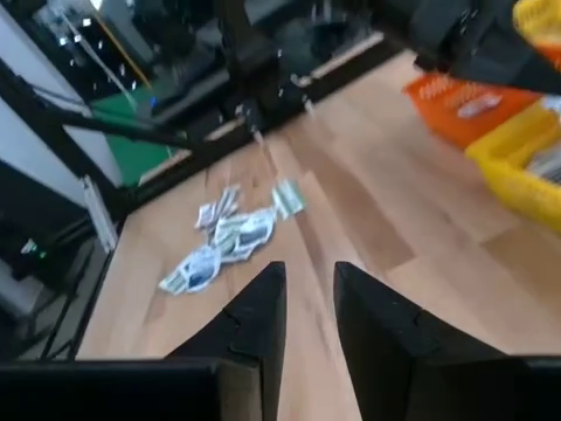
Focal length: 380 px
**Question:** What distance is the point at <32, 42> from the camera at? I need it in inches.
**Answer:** 128.6 inches

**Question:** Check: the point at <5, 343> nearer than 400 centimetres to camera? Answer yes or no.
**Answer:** yes

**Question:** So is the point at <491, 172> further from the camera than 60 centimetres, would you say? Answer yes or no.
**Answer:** no

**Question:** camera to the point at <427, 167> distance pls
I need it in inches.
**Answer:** 16.0 inches

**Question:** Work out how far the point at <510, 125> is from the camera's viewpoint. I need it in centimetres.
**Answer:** 30.1 centimetres

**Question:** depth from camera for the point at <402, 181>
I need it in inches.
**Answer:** 16.2 inches

